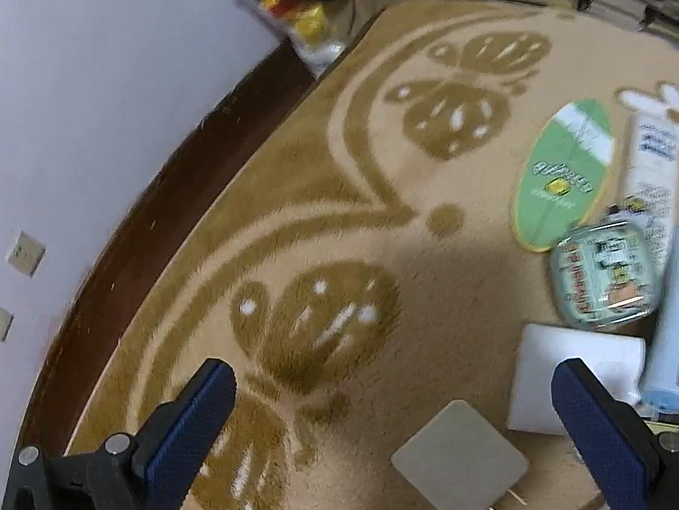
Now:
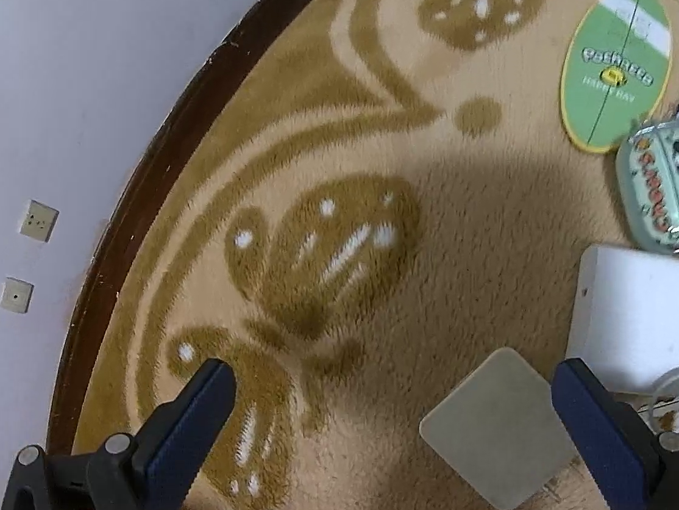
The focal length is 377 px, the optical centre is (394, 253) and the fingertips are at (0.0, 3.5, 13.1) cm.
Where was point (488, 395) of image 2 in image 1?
[445, 436]
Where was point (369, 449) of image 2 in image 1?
[349, 481]
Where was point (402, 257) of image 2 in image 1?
[381, 331]
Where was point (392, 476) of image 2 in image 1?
[368, 503]
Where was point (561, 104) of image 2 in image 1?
[513, 211]
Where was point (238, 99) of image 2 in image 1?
[241, 181]
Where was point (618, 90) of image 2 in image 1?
[560, 199]
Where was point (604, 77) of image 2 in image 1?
[550, 188]
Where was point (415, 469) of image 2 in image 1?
[388, 496]
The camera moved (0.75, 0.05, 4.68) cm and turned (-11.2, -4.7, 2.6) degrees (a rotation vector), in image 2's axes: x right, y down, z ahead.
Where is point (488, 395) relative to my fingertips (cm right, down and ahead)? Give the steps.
In image 1: (445, 436)
Lens distortion: too large to triangulate
Depth by eye ~ 12.1 cm
Right of the camera ~ 3.3 cm
Down from the camera ~ 4.9 cm
Offset = (right, down, depth) - fingertips = (3.3, 4.9, 12.1) - (0.0, 3.5, 13.1) = (3.3, 1.4, -1.0) cm
Between the fingers? maybe
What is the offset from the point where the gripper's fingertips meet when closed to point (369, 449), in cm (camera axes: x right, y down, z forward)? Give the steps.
In image 1: (349, 481)
Lens distortion: too large to triangulate
Depth by eye ~ 14.7 cm
Right of the camera ~ -1.1 cm
Down from the camera ~ 8.5 cm
Offset = (right, down, depth) - fingertips = (-1.1, 8.5, 14.7) - (0.0, 3.5, 13.1) = (-1.1, 5.0, 1.6) cm
Between the fingers? no
